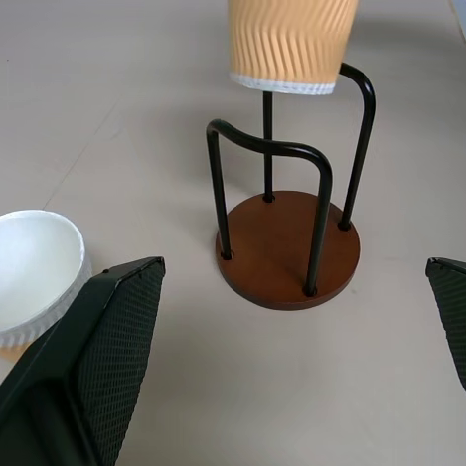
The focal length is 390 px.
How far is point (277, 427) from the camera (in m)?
0.212
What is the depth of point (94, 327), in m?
0.065
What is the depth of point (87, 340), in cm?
6.3
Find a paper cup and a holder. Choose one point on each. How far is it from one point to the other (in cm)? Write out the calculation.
Paper cup: at (288, 44), depth ≈ 16.8 cm
Holder: at (262, 248), depth ≈ 27.6 cm
Offset across the image ≈ 9.1 cm
Depth offset = 27.6 − 16.8 = 10.8 cm
Total distance = √(offset across the image² + depth offset²) = √(9.1² + 10.8²) = 14.1 cm
